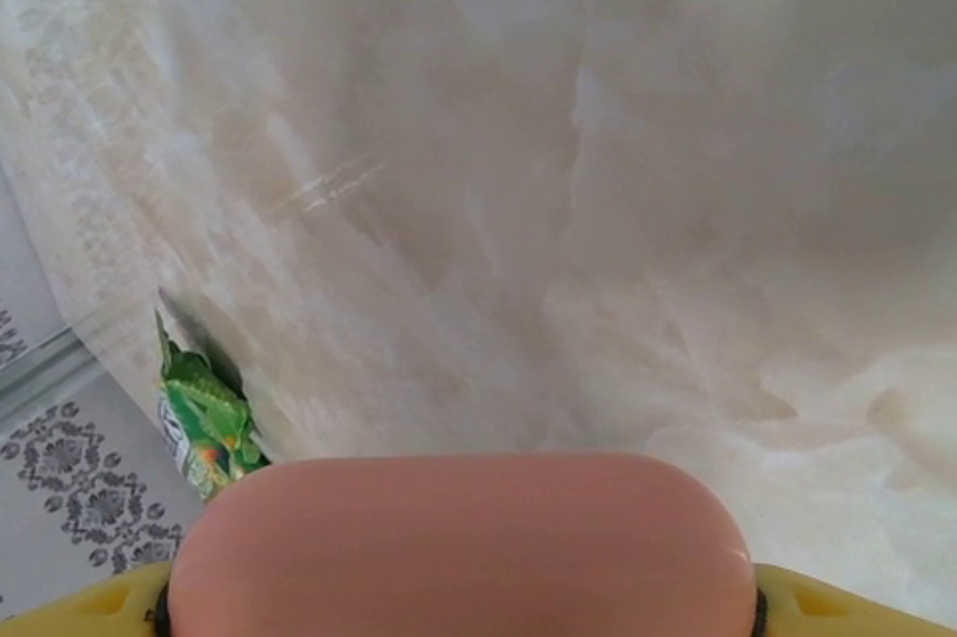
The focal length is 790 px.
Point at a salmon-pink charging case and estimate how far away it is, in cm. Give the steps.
Location: (472, 620)
Endpoints: (170, 619), (753, 619)
Apparent size = 753 - 170 = 583 px
Physical size: about 5.4 cm
Distance from the camera = focal length * physical size / apparent size = 790 * 5.4 / 583 = 7.3 cm
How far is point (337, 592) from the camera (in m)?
0.070
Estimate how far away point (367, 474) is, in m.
0.078
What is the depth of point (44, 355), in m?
0.668
